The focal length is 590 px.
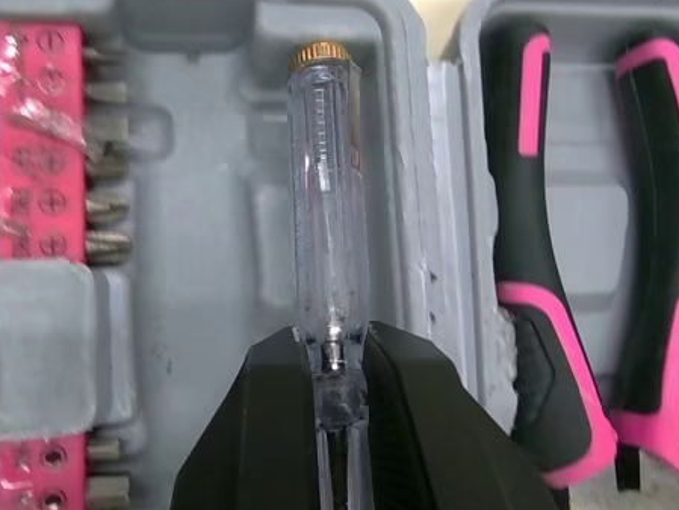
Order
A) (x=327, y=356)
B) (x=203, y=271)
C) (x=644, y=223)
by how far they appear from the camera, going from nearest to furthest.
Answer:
(x=327, y=356) < (x=203, y=271) < (x=644, y=223)

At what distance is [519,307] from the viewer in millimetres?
125

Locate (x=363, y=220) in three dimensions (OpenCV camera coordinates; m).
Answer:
(0.004, -0.006, 0.108)

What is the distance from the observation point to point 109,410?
104mm

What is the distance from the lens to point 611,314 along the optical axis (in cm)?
13.8

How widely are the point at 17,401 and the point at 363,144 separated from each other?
8.2cm

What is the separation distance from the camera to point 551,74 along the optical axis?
14.5 cm

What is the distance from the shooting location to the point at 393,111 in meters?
0.12

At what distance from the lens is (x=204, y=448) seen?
6.8cm

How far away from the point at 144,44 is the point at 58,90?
2.1cm

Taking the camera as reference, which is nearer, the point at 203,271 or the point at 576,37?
the point at 203,271

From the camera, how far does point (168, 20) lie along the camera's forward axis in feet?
0.39

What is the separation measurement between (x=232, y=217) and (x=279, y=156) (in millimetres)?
16

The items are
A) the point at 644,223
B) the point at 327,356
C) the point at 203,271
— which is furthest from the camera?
the point at 644,223

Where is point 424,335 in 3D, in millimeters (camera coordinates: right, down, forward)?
(16, 16, 115)

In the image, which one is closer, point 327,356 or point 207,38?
point 327,356

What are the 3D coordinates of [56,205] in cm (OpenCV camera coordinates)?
(-5.2, -0.9, 10.6)

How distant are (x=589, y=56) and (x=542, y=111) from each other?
2.7cm

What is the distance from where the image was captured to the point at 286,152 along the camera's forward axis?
0.406 ft

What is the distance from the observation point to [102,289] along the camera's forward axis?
106 millimetres

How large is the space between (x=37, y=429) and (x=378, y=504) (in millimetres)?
61
